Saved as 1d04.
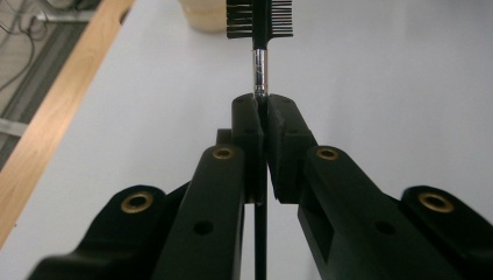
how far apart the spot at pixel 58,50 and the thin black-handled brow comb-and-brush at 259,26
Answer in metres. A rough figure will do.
1.78 m
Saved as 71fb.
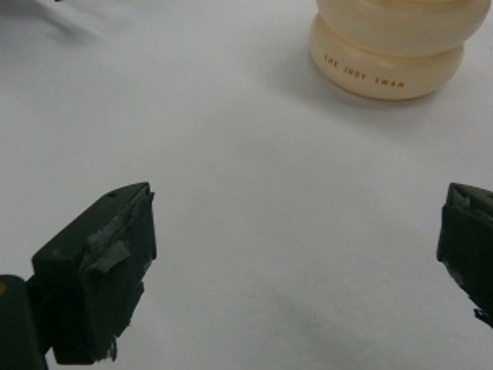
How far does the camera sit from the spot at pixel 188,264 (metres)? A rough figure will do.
0.17 m
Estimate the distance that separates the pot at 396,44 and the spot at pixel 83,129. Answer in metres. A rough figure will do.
0.19 m
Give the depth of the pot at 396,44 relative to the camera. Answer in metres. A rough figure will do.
0.19 m
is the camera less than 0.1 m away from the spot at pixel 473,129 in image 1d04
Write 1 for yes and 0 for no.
0
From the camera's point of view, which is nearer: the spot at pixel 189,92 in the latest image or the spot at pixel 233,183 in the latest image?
the spot at pixel 233,183 in the latest image
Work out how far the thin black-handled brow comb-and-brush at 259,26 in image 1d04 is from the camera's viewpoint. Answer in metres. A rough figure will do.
0.11 m
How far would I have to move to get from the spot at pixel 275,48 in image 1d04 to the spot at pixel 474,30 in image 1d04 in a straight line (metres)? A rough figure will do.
0.21 m
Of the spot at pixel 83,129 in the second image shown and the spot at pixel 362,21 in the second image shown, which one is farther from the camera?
the spot at pixel 83,129 in the second image shown
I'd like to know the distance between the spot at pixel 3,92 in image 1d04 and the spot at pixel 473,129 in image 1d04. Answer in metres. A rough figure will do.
1.94 m
